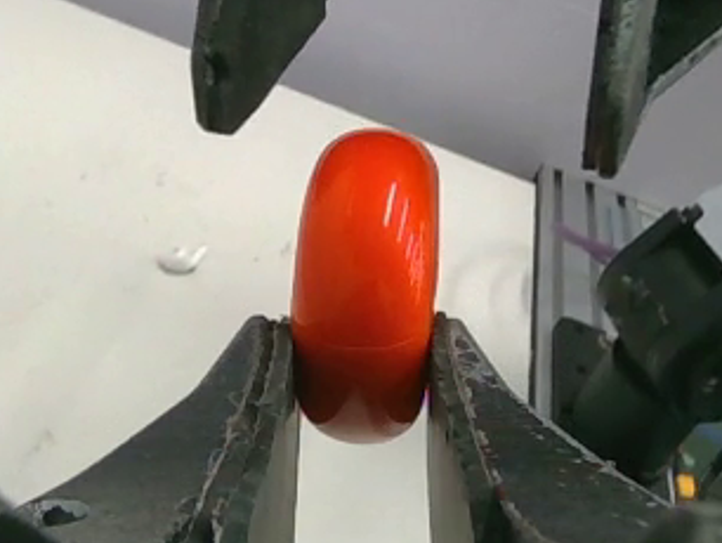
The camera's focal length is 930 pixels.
1. Tell me the distance from the viewpoint to point (612, 182).
Options: 80.3 centimeters | 17.7 centimeters | 37.7 centimeters | 171.1 centimeters
80.3 centimeters
2. How far does the camera sit from point (614, 315)?
Options: 48.9 centimeters | 29.9 centimeters
48.9 centimeters
3. How far away from the viewer does point (107, 20) sit?
Options: 73.2 centimeters | 156.2 centimeters | 333.3 centimeters
73.2 centimeters
